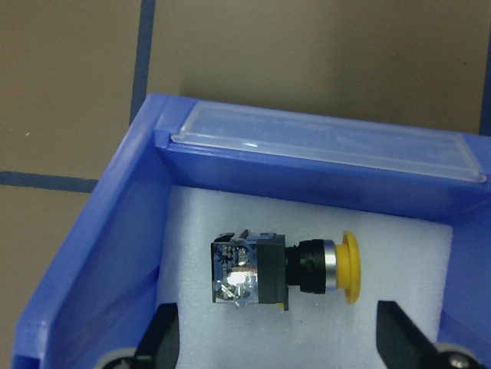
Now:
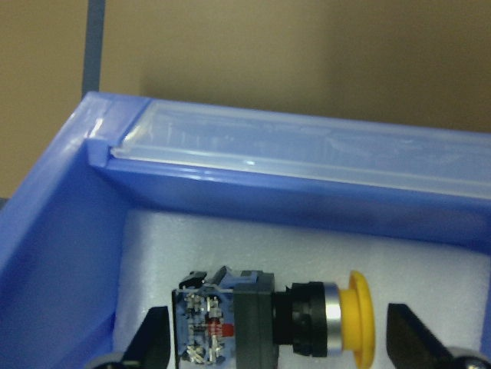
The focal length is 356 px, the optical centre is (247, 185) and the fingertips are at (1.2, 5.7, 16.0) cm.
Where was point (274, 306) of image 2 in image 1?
[286, 255]
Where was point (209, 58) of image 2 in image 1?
[236, 68]
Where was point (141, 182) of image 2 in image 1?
[189, 162]
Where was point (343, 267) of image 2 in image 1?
[338, 231]
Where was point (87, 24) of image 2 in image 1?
[138, 39]
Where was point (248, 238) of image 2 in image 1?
[265, 209]
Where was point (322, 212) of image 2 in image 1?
[324, 188]
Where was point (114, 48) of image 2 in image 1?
[159, 58]
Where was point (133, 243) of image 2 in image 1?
[176, 211]
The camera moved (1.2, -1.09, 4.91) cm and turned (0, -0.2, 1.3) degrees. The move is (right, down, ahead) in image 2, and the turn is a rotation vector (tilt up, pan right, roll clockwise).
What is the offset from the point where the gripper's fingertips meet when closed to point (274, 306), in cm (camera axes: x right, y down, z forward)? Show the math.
Same point in image 1: (286, 255)
Lens distortion: small
Without the rotation = (286, 255) rotated by (0, 0.2, -1.3) degrees = (289, 254)
Shift in y = 254 - 306 = -52 px
Pixels from centre = 254 - 185 = 69 px
Depth = (focal length * move down - pixels from centre * move ahead) / shift = (356 * (-1.09) - 69 * 4.91) / (-52) = (-388.04 - 338.79) / (-52) = -726.83 / (-52) = 14.0 cm
Right of the camera = (x - centre x) * depth / focal length = (274 - 247) * 14.0 / 356 = 1.1 cm
Down from the camera = (y - centre y) * depth / focal length = (306 - 185) * 14.0 / 356 = 4.8 cm
Offset = (right, down, depth) - fingertips = (1.1, 4.8, 14.0) - (1.2, 5.7, 16.0) = (-0.1, -0.9, -2.0) cm
Would the fingertips close on that exact spot? maybe
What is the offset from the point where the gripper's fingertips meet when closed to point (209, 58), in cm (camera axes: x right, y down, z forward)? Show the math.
Same point in image 1: (236, 68)
Lens distortion: small
Without the rotation = (236, 68) rotated by (0, 0.2, -1.3) degrees = (235, 68)
Shift in x = 235 - 209 = 26 px
Pixels from centre = 235 - 247 = -12 px
Depth = (focal length * move right - pixels from centre * move ahead) / shift = (356 * 1.2 - (-12) * 4.91) / 26 = (427.2 - (-58.92)) / 26 = 486.12 / 26 = 18.7 cm
Right of the camera = (x - centre x) * depth / focal length = (209 - 247) * 18.7 / 356 = -2.0 cm
Down from the camera = (y - centre y) * depth / focal length = (58 - 185) * 18.7 / 356 = -6.7 cm
Offset = (right, down, depth) - fingertips = (-2.0, -6.7, 18.7) - (1.2, 5.7, 16.0) = (-3.2, -12.4, 2.7) cm
Would the fingertips close on that exact spot? no
